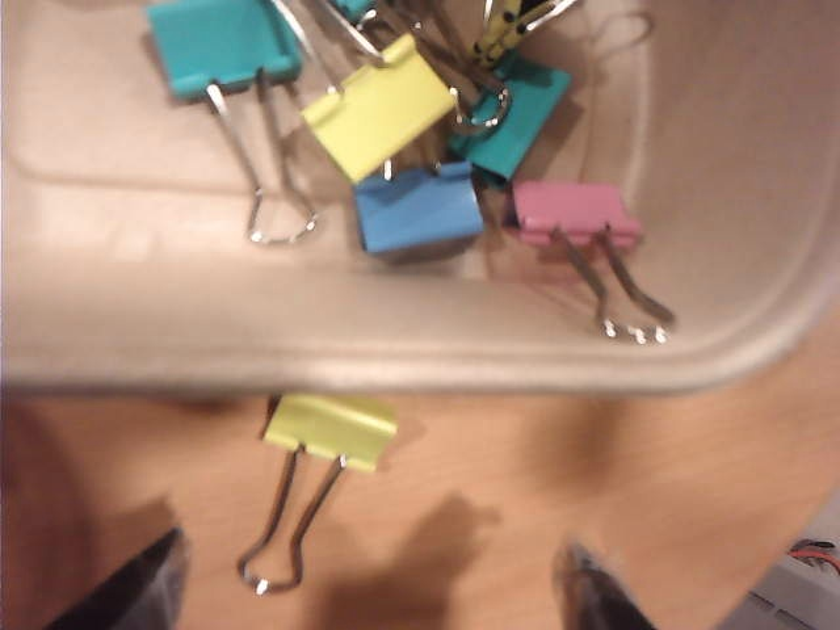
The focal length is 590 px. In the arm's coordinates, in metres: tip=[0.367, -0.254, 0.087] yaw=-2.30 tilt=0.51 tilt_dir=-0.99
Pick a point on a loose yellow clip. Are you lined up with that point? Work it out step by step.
Loose yellow clip: pixel (327, 431)
Where the gripper would land: (363, 476)
Offset right in the image ≈ -0.009 m
Offset up in the image ≈ 0.011 m
Image right, in the arm's axes = (cos(yaw), sin(yaw)) = (cos(-2.30), sin(-2.30)) = (-0.666, -0.746)
Image up, in the arm's axes = (-sin(yaw), cos(yaw)) = (0.746, -0.666)
Move = offset right × image right + offset up × image up = -0.009 × (-0.666, -0.746) + 0.011 × (0.746, -0.666) = (0.014, -0.001) m
Target = tip + move = (0.367, -0.254) + (0.014, -0.001) = (0.381, -0.255) m
Length of the move = √(0.014² + (-0.001)²) = 0.014 m
Lined up (within 0.02 m)? 0.014 < 0.02, so yes
